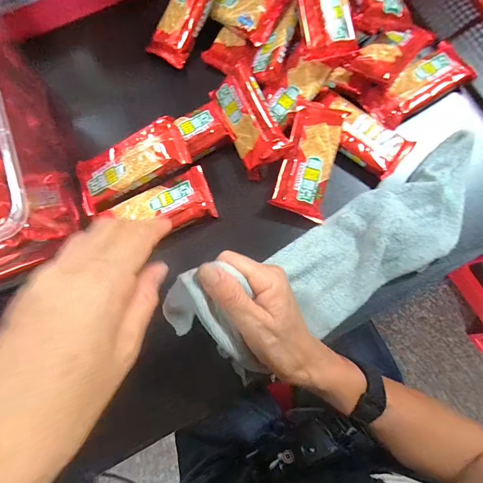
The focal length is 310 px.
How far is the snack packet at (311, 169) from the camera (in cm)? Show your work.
Opposite edges: (327, 107), (296, 214)
Real span ≈ 11.7 cm
Span in the image = √((327 - 296)² + (214 - 107)²) = 111 px
Distance = focal length × real span / span in the image = 310 × 11.7 / 111 = 32.7 cm
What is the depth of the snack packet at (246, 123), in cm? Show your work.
Opposite edges: (230, 71), (281, 159)
Real span ≈ 11.1 cm
Span in the image = √((281 - 230)² + (159 - 71)²) = 102 px
Distance = focal length × real span / span in the image = 310 × 11.1 / 102 = 33.7 cm
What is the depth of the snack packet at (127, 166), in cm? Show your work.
Opposite edges: (81, 192), (183, 136)
Real span ≈ 12.1 cm
Span in the image = √((183 - 81)² + (192 - 136)²) = 116 px
Distance = focal length × real span / span in the image = 310 × 12.1 / 116 = 32.3 cm
